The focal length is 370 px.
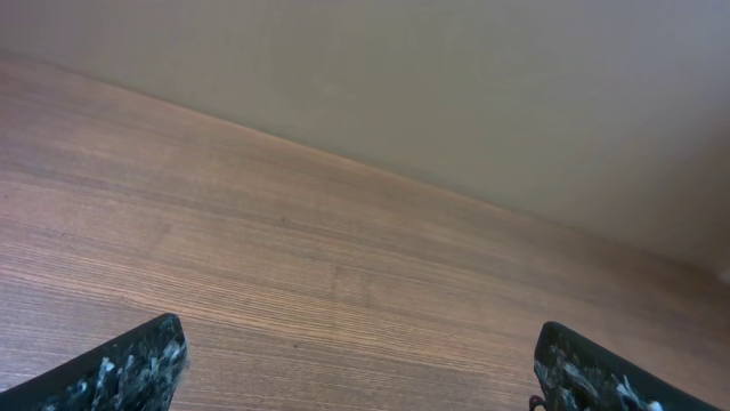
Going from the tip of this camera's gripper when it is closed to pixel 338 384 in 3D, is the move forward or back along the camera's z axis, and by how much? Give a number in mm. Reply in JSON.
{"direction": "forward", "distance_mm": 181}

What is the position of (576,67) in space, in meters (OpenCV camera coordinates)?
(0.339, -0.223, 0.590)

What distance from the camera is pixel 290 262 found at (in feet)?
1.206

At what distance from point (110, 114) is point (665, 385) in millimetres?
576

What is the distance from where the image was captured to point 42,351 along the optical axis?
222 mm

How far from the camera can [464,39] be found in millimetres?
555

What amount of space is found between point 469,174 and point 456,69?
0.191m

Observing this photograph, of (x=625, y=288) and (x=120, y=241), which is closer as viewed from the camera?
(x=120, y=241)

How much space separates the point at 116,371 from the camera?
0.230 feet

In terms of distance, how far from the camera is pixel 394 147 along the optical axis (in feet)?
2.104

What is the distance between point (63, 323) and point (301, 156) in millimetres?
377

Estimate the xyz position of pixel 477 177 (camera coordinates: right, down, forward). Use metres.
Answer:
(0.206, -0.054, 0.682)

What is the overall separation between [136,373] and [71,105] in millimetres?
519

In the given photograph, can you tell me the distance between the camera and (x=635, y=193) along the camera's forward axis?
72.4 cm

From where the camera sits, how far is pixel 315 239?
41.2cm

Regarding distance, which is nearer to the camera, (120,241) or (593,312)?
(120,241)

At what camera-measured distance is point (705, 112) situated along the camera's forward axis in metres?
0.644

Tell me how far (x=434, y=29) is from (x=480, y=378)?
46.9 cm

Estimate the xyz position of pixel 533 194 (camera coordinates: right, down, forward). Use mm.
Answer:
(322, -23, 710)

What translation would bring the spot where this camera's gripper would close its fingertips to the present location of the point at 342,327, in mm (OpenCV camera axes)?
(-19, 71, 228)

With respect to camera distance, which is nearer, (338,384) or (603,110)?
(338,384)

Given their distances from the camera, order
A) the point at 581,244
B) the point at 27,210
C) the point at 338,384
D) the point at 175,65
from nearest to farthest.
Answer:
the point at 338,384
the point at 27,210
the point at 175,65
the point at 581,244

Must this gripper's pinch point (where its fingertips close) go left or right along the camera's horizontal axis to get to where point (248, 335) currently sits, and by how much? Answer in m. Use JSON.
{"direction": "left", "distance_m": 0.089}

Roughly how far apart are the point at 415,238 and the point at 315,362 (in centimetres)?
24.8

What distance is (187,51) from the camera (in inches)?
21.19

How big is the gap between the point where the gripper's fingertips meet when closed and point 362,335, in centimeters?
24.2

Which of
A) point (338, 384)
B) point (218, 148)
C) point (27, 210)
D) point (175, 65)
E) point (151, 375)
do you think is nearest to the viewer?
point (151, 375)
